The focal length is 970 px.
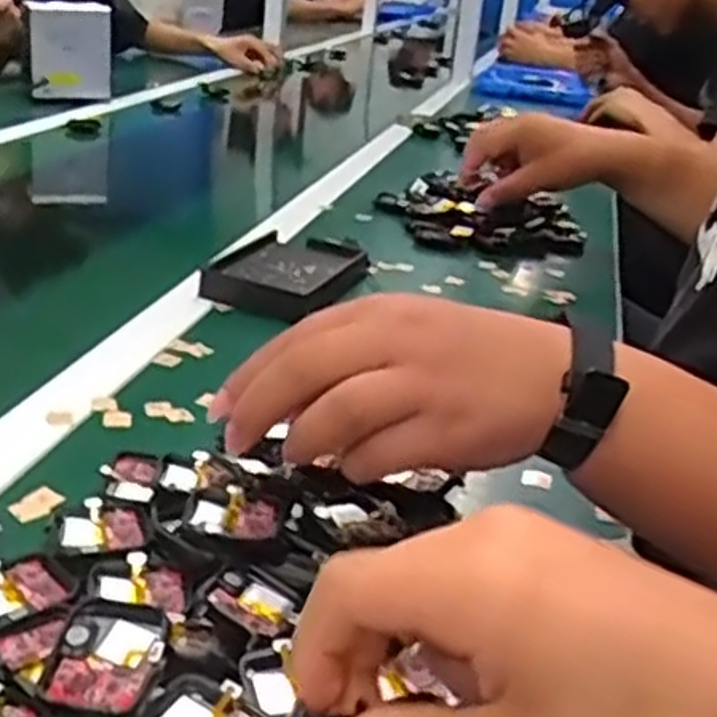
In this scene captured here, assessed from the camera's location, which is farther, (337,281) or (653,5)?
(653,5)

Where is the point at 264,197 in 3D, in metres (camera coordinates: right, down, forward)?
(-0.222, -0.379, 2.240)

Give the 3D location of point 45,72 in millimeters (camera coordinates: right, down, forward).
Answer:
(-494, -450, 1463)

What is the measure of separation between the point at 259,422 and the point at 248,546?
0.172 ft

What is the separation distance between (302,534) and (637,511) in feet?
0.494

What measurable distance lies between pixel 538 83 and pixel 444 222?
1.205m

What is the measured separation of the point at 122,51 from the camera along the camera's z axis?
215.3 centimetres

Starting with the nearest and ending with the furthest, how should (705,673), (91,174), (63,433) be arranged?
(705,673) → (63,433) → (91,174)

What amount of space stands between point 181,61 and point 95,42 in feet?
2.262

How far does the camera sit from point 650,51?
5.539 feet

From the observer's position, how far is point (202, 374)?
0.637 metres

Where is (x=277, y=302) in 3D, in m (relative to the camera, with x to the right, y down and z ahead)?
(-0.060, -0.041, 0.709)

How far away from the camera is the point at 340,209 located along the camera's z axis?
40.11 inches

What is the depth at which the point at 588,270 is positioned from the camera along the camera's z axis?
0.927m

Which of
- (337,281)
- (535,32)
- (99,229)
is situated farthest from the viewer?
(535,32)

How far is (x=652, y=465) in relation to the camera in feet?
1.430

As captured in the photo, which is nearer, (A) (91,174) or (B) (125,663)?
(B) (125,663)

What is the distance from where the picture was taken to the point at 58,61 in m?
1.458

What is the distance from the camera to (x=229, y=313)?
0.717 metres

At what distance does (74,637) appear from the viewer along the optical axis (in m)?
0.335

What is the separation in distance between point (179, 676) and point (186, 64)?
1.969m

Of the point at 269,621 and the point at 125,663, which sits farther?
the point at 269,621

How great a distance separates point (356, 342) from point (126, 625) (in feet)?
0.461
